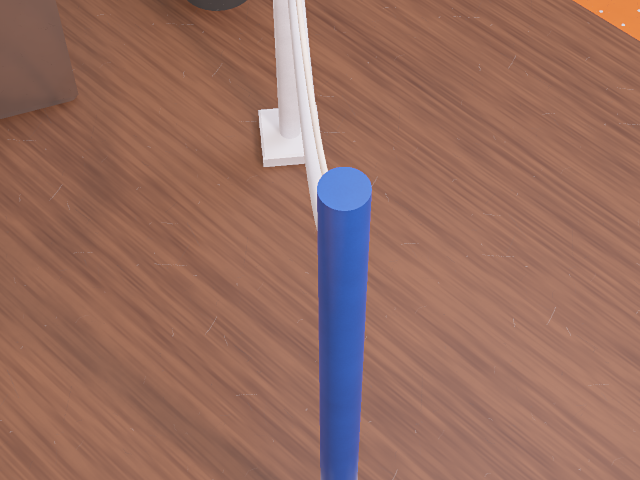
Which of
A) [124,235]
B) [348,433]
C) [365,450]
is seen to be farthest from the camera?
[124,235]

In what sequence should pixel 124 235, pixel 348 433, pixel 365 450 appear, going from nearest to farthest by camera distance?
1. pixel 348 433
2. pixel 365 450
3. pixel 124 235

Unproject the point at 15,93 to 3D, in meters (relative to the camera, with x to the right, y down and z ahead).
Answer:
(-0.274, -0.132, 1.114)

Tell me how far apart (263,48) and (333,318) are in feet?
2.017

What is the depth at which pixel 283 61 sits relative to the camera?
1.024 meters

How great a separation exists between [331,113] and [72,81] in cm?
23.8

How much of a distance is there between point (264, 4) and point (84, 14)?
0.581 feet

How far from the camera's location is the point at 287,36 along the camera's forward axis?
39.35 inches

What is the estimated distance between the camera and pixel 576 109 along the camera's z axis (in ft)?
3.757

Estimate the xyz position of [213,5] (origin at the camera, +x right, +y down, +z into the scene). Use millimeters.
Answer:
(-104, -230, 1212)

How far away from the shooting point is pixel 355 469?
2.578 ft

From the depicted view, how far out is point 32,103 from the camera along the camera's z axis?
1.135 metres

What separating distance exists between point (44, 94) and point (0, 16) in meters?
0.123

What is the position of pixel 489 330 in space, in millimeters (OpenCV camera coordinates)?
(139, 74, 1014)

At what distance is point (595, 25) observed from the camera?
1.205 metres

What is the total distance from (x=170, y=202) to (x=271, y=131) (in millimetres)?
112

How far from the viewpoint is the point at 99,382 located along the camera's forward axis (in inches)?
38.93

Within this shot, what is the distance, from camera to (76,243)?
106.4 centimetres

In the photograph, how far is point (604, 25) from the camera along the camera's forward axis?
1204mm

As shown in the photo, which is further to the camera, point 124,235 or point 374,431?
point 124,235

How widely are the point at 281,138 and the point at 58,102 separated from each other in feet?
0.704

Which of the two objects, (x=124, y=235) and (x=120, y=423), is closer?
(x=120, y=423)
